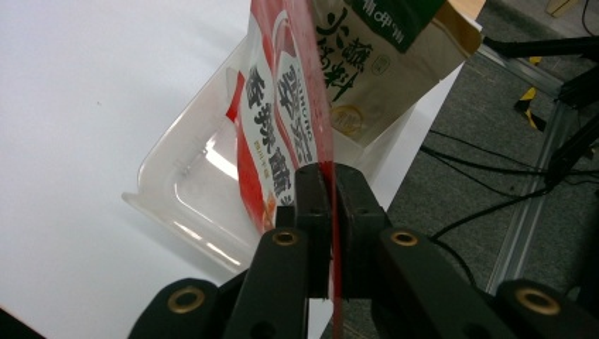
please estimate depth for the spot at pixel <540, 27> ~47.6 inches
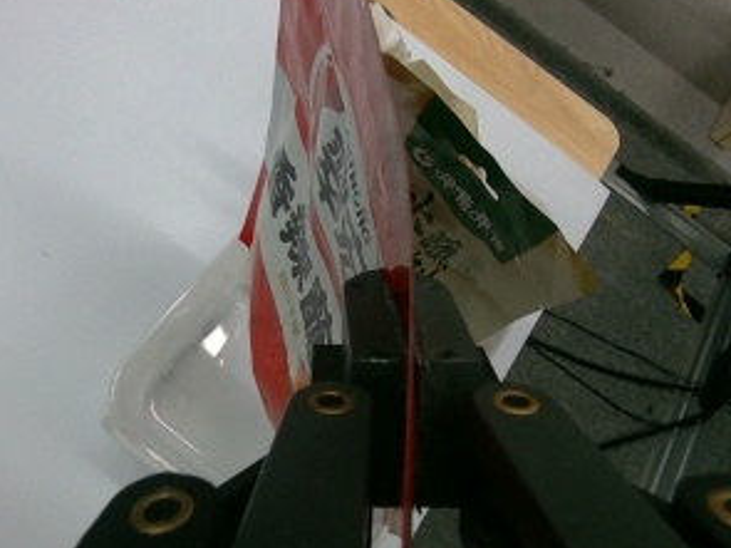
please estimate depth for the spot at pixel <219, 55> ~15.8 inches
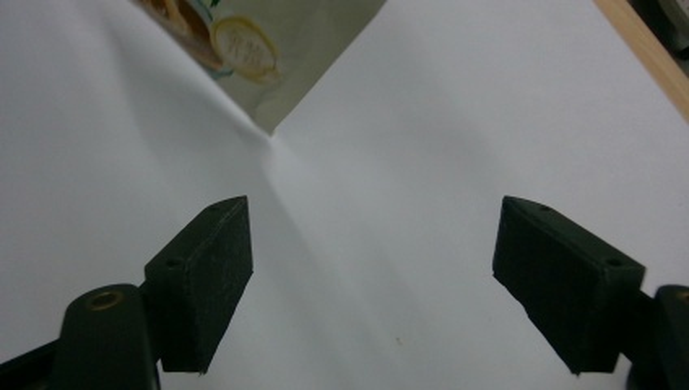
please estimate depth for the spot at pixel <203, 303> ~2.7 inches
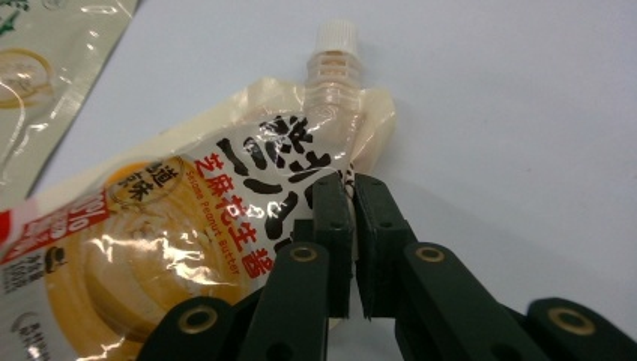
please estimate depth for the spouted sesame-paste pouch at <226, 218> ~3.3 inches
